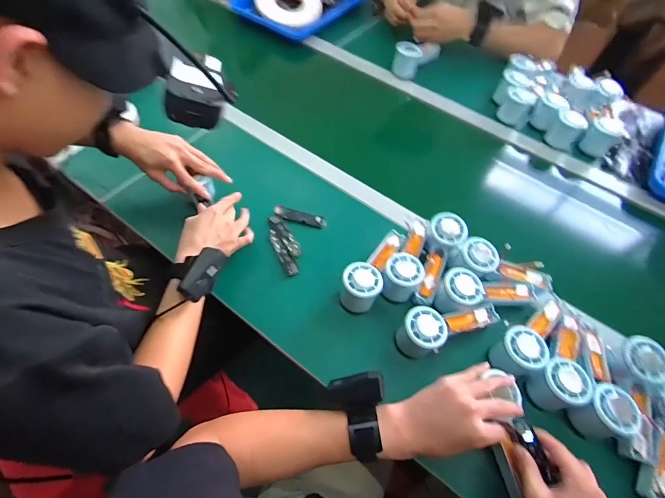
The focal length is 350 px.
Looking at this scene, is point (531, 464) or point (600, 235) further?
point (600, 235)

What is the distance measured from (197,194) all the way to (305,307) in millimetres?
266

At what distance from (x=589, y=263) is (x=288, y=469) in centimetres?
101.4

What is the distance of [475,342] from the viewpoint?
1.647ft

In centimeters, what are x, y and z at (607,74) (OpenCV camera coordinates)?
(64.2, -40.6, 81.8)

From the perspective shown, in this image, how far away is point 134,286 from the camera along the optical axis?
20.08 inches

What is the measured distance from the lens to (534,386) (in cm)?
48.2

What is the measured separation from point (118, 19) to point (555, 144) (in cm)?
86.2

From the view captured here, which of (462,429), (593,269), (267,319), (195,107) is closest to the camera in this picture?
(195,107)

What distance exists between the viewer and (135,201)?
25.56 inches

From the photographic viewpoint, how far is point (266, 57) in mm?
1138

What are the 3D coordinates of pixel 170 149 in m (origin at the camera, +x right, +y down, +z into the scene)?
(-0.256, -0.157, 0.552)

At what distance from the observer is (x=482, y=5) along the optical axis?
0.844 m

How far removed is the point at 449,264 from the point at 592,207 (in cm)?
49.8

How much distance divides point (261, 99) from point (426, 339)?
1138 millimetres

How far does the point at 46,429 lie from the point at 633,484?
2.096 feet

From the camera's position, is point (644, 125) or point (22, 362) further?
point (644, 125)

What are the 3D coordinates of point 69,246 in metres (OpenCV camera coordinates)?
(-0.267, -0.003, 0.356)

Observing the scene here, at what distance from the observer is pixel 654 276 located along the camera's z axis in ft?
2.709

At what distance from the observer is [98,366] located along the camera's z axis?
0.950 feet

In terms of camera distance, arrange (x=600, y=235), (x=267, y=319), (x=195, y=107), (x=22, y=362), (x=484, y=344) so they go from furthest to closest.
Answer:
(x=600, y=235) > (x=267, y=319) > (x=484, y=344) > (x=195, y=107) > (x=22, y=362)

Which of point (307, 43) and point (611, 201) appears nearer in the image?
point (611, 201)

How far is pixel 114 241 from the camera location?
1127mm
